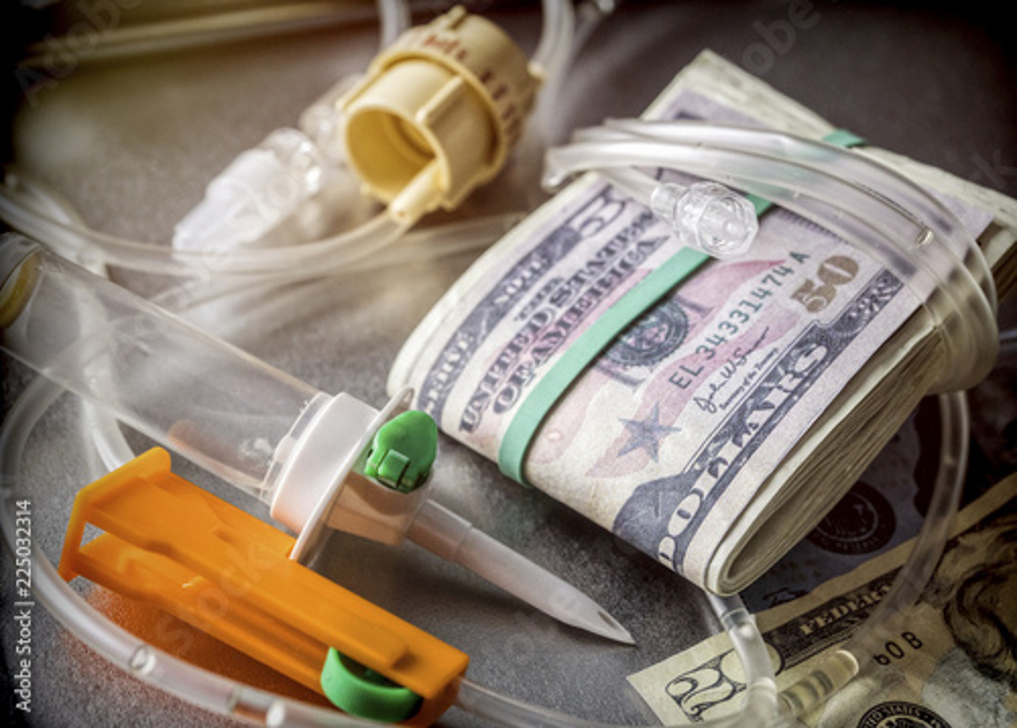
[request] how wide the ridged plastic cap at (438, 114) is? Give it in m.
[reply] I'd estimate 0.032 meters.
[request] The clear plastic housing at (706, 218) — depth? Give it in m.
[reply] Approximately 0.252 meters.
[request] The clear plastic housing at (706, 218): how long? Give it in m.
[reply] Around 0.019 meters long.
